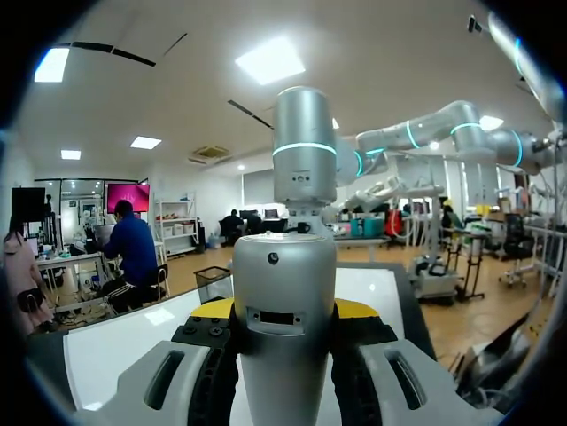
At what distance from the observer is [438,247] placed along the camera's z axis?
5.463 ft

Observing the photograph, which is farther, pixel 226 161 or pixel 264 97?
pixel 226 161

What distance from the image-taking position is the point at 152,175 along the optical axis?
3.950 meters

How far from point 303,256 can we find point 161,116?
3292 millimetres

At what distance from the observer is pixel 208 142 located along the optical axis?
3537 millimetres

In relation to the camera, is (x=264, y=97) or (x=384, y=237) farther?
(x=264, y=97)

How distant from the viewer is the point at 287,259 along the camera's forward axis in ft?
0.237

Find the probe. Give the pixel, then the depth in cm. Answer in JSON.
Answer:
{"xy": [283, 294], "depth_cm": 7.1}

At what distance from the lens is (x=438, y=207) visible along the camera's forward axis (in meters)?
1.619

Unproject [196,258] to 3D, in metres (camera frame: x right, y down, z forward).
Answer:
(-2.207, 0.939, 4.066)

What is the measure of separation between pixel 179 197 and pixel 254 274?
214.42 inches

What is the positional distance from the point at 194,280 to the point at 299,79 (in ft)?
10.828

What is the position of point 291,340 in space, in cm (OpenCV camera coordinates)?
(0.1, 5.2, 6.9)

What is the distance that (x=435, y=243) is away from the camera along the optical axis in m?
1.679

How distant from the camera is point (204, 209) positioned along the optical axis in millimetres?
5247

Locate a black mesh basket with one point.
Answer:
(213,282)

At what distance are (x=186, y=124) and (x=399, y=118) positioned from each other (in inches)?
150.68

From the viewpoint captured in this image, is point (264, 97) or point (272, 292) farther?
point (264, 97)

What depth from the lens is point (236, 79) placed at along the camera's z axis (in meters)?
1.743
